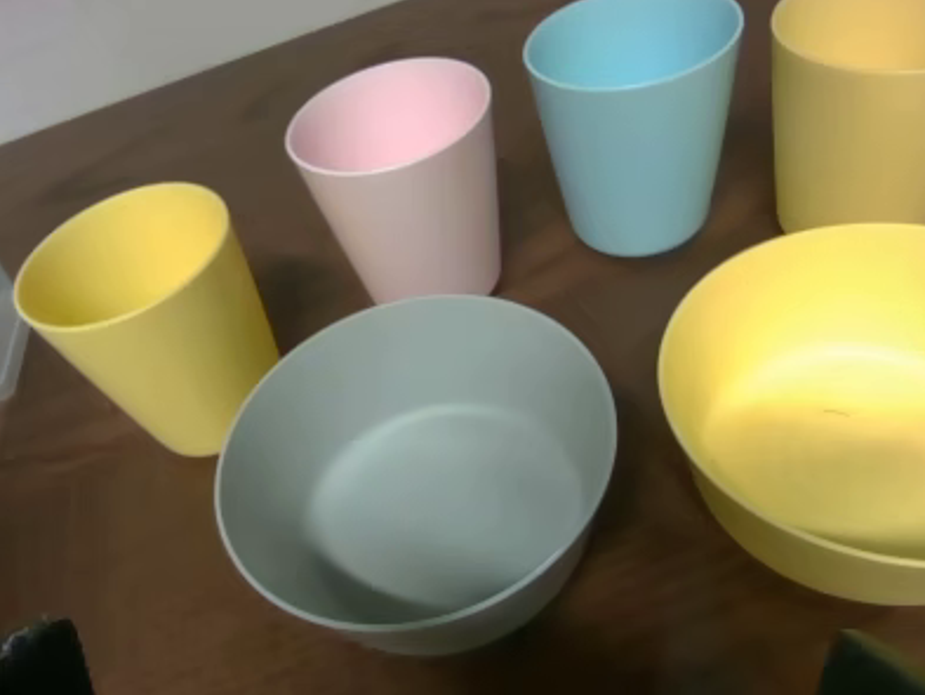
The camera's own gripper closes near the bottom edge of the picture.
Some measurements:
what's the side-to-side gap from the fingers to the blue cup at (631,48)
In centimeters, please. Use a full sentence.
I need to move sideways to line up with the blue cup at (631,48), and the move is 7.4 cm right.
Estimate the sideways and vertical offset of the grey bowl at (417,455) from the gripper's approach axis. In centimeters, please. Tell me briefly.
Move 0.9 cm left and 5.8 cm down.
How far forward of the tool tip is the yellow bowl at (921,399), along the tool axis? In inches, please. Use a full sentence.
Counting only the direction the gripper points, the yellow bowl at (921,399) is ahead of the jaw tips by 6.0 in.
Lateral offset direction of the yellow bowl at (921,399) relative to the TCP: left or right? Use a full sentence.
Horizontally, the yellow bowl at (921,399) is offset from the gripper to the right.
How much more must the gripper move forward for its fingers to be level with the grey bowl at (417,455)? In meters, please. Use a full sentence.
Along the tool axis, the grey bowl at (417,455) sits beyond the tool tip by 0.171 m.
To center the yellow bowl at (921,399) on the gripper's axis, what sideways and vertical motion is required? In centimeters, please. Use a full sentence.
It's 15.3 cm right and 2.7 cm down in the gripper's frame.
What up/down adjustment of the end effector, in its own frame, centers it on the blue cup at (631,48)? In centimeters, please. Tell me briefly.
Shift 7.6 cm up.
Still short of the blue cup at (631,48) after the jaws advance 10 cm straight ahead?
yes
